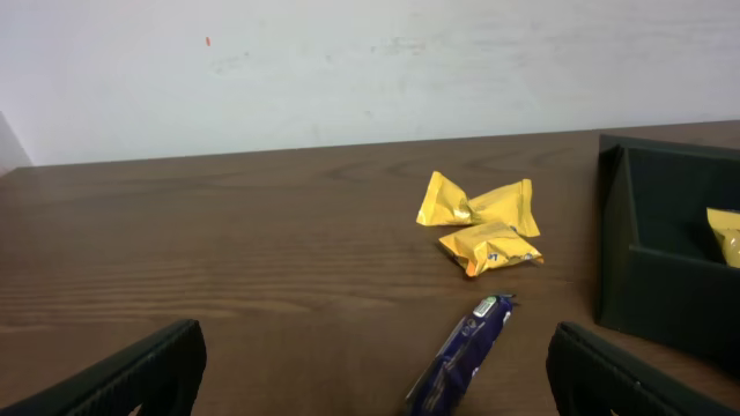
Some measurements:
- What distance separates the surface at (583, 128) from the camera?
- 61 cm
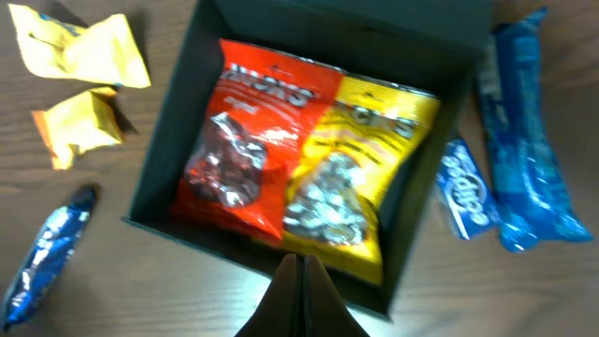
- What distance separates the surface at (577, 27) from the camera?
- 26 cm
